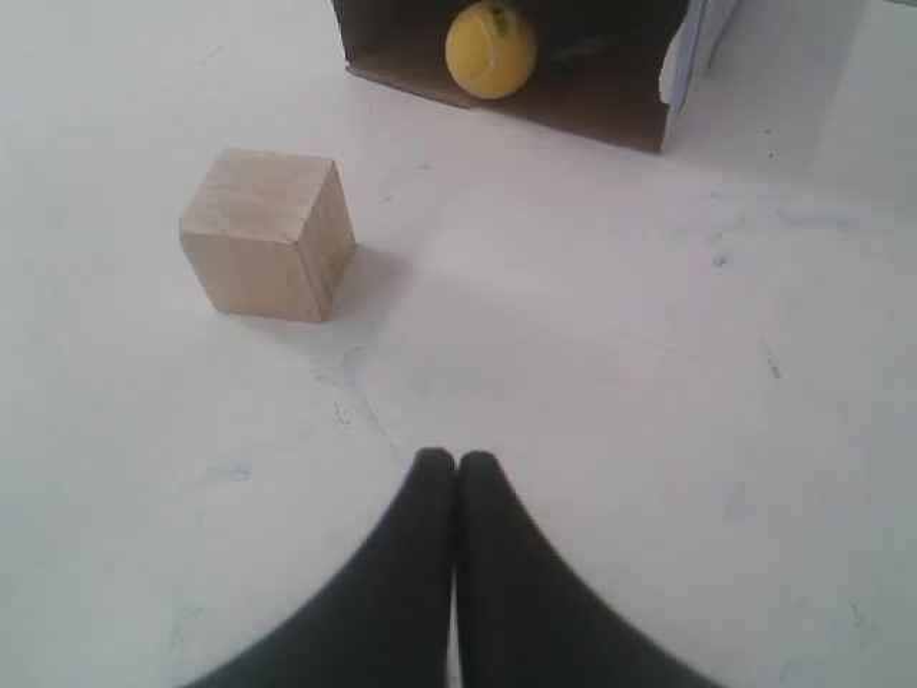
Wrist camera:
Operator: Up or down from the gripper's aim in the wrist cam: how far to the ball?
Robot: Up 7.7 centimetres
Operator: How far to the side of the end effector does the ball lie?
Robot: Right 2.8 centimetres
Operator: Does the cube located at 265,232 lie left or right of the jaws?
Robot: Left
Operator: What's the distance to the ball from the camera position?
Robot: 45.3 centimetres
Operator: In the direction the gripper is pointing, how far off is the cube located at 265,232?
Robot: 22.2 centimetres
